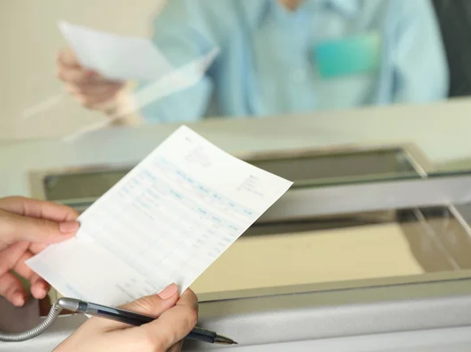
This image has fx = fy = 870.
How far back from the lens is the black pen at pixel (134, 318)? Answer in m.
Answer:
0.671 metres
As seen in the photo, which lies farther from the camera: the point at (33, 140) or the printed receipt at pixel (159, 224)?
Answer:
the point at (33, 140)
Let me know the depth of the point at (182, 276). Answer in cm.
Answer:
71.8 centimetres
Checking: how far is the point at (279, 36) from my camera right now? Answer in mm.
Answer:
915 millimetres
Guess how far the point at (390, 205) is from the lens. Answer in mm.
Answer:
838 millimetres
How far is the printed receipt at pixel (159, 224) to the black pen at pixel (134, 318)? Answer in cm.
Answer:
11.5 centimetres
